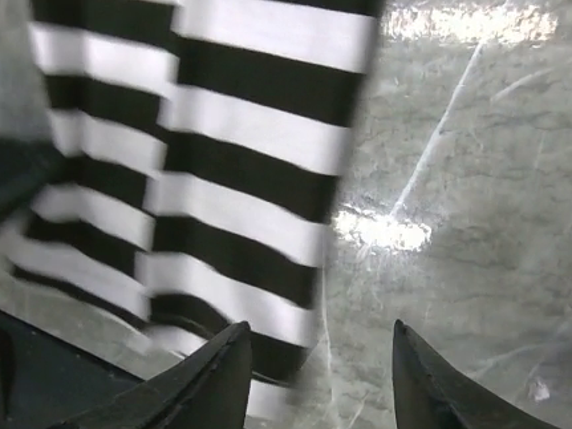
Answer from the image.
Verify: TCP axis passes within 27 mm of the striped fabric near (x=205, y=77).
no

